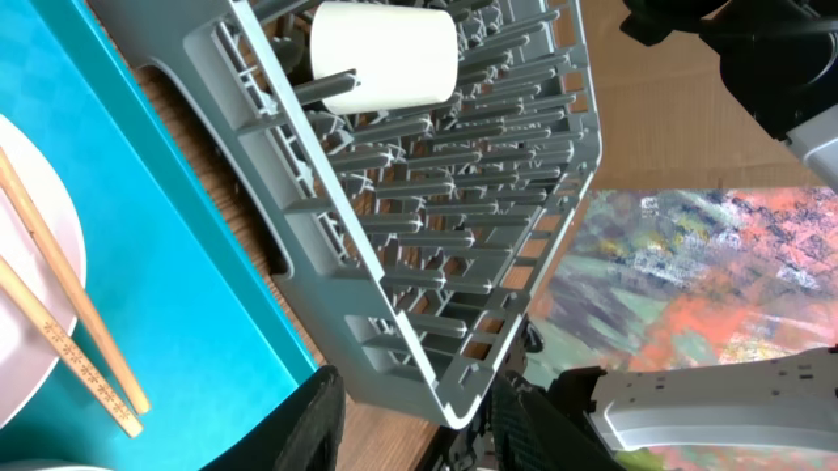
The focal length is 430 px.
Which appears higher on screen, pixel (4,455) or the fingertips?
The fingertips

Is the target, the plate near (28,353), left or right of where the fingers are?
Left

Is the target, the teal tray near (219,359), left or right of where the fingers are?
Left

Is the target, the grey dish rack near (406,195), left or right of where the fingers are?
Left

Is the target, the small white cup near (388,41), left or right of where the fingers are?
Left

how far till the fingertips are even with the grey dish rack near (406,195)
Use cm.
27.4cm

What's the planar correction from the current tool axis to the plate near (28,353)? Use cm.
Left 17.8cm, down 6.1cm

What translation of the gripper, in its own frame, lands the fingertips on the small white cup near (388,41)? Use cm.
Left 1.9cm, up 6.5cm, forward 21.8cm

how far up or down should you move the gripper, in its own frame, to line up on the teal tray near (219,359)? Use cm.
Down 12.4cm

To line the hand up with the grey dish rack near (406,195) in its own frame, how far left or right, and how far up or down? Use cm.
Left 1.2cm, down 5.8cm

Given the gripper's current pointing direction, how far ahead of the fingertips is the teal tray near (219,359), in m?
0.145m

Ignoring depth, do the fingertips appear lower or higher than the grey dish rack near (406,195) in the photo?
Lower

